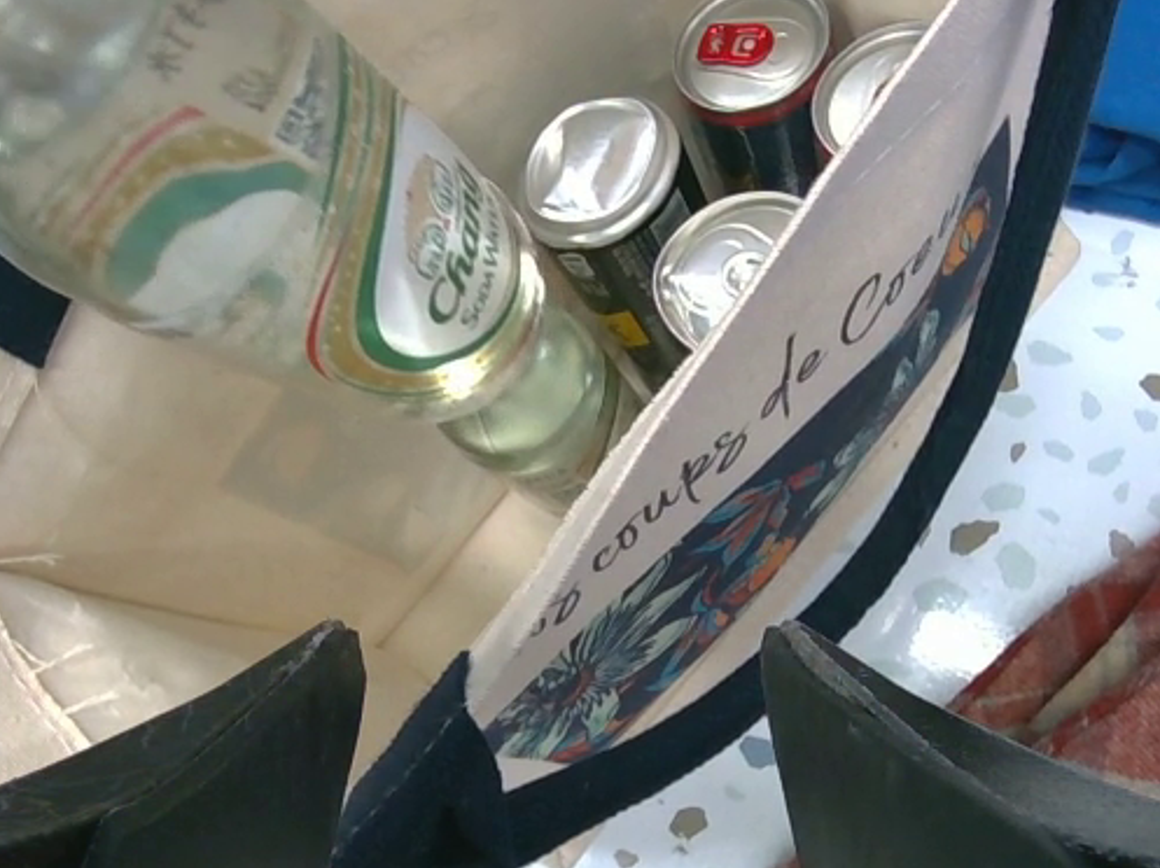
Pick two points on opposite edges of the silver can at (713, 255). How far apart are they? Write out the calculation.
Physical size: about 4.6 cm
Edges: (665, 322), (760, 192)
Apparent size = sqrt((760 - 665)^2 + (322 - 192)^2) = 161 px
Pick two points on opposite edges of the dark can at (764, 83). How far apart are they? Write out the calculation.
Physical size: about 4.7 cm
Edges: (676, 78), (816, 87)
Apparent size = sqrt((816 - 676)^2 + (87 - 78)^2) = 140 px
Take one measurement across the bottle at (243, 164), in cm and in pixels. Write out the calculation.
Physical size: about 6.8 cm
Edges: (147, 333), (324, 23)
Apparent size = sqrt((324 - 147)^2 + (333 - 23)^2) = 357 px
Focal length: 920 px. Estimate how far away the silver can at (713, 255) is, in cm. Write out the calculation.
Depth = focal length * physical size / apparent size = 920 * 4.6 / 161 = 26.3 cm
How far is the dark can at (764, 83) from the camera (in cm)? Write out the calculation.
Depth = focal length * physical size / apparent size = 920 * 4.7 / 140 = 30.9 cm
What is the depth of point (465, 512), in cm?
42.6
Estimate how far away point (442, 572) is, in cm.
43.5
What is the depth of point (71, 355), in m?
0.243
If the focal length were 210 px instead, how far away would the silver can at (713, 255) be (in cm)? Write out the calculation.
Depth = focal length * physical size / apparent size = 210 * 4.6 / 161 = 6.0 cm
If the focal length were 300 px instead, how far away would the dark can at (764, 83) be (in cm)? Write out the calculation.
Depth = focal length * physical size / apparent size = 300 * 4.7 / 140 = 10.1 cm
